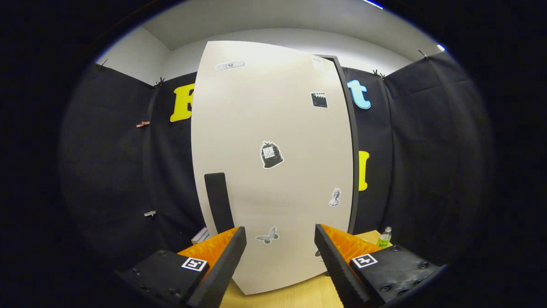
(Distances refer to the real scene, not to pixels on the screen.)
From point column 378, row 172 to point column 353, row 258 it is 43 in.
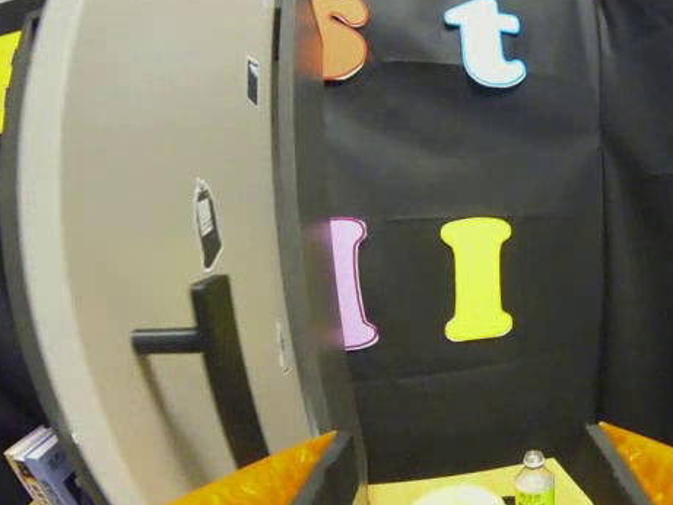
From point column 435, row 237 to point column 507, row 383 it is 17 in.
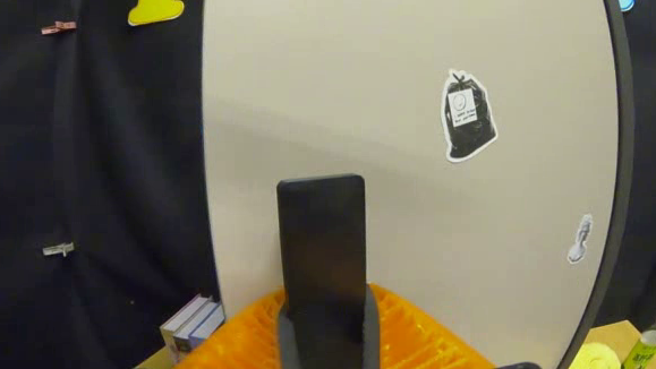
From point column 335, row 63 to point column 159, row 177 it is 31 in.
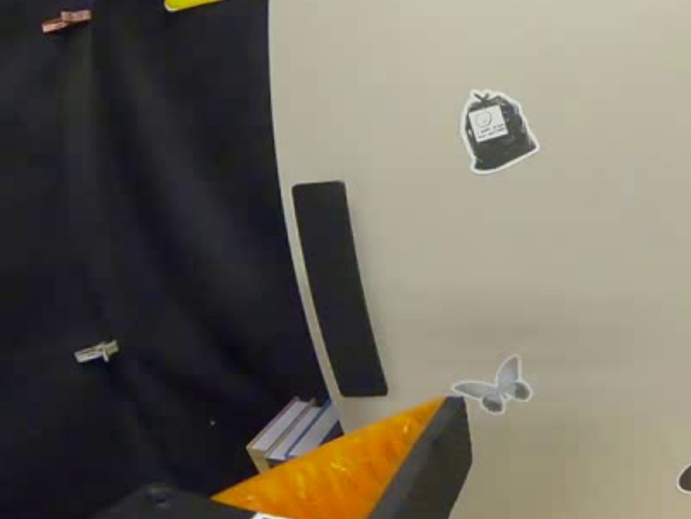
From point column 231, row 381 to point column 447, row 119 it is 31 in.
